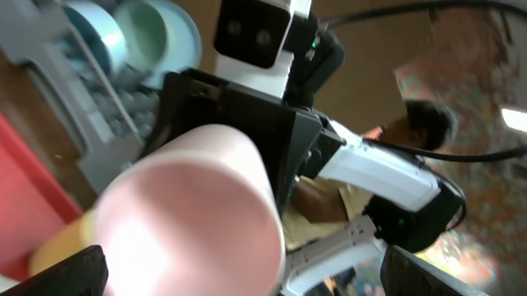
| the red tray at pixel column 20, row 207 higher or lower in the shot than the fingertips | Higher |
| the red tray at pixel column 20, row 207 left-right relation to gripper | Left |
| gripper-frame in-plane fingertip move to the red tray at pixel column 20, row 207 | Left by 24.2 centimeters, down by 10.8 centimeters |
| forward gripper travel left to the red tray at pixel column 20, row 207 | 17.7 centimeters |
